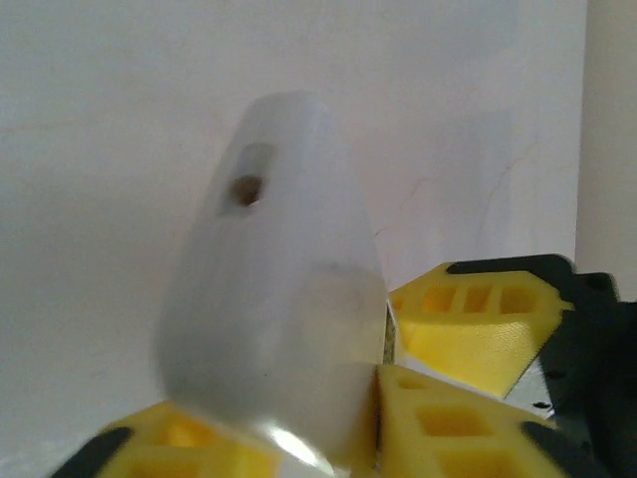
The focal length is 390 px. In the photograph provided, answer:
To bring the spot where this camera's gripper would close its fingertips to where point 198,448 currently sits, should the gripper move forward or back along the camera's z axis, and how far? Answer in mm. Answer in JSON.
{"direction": "back", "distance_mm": 35}

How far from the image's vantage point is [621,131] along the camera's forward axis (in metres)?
0.571

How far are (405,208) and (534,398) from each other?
157 millimetres

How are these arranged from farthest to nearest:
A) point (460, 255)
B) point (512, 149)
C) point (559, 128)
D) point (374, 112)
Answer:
point (559, 128) > point (512, 149) > point (460, 255) > point (374, 112)

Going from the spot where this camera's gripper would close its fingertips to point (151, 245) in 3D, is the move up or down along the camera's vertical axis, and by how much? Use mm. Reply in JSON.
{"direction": "up", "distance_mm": 32}

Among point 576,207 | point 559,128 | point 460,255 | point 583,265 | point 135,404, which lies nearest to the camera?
point 135,404

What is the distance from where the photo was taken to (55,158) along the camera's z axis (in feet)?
0.424

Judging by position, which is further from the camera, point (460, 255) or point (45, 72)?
point (460, 255)

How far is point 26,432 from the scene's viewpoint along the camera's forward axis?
0.126 meters

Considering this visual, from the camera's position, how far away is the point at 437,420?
71mm

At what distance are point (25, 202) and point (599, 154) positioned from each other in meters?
0.707

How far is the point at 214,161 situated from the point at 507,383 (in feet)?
0.458

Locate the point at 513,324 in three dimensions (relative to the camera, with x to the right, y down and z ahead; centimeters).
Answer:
(5.4, 2.4, 10.9)

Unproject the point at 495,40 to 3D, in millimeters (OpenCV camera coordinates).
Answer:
(160, -180, 353)

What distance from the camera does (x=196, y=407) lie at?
2.46 inches

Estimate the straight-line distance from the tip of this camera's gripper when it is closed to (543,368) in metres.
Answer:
0.071

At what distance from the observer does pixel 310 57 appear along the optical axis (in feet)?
0.669

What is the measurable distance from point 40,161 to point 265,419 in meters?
0.117

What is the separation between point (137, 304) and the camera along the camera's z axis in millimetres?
149

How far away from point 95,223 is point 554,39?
1.766ft

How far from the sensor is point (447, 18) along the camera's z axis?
0.295 meters

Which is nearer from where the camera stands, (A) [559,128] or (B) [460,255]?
(B) [460,255]

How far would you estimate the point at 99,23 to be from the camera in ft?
0.447

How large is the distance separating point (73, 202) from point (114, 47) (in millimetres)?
58

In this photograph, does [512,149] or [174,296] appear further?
[512,149]

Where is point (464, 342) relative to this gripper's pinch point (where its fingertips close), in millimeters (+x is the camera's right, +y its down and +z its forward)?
(42, -4, 24)

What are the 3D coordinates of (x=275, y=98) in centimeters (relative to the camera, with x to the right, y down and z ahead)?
(-2.1, -6.7, 18.8)
